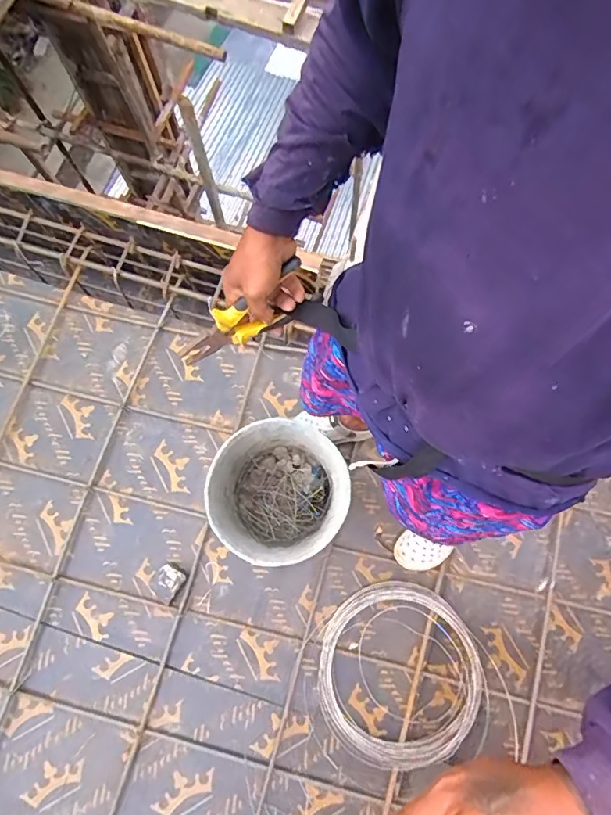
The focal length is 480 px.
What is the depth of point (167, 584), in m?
1.26
